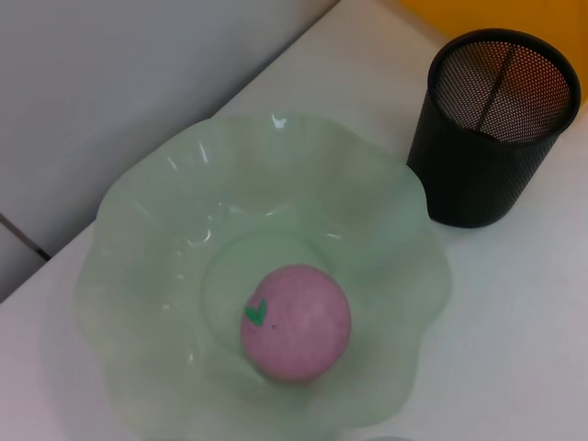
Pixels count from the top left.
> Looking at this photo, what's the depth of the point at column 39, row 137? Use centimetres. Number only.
34.4
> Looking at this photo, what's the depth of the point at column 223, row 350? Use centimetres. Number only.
36.3
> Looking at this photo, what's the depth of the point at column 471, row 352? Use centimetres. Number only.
35.6
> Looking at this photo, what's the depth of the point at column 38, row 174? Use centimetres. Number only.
36.2
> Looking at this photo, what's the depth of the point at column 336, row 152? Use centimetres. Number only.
37.6
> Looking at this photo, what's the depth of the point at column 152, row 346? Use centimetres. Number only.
34.8
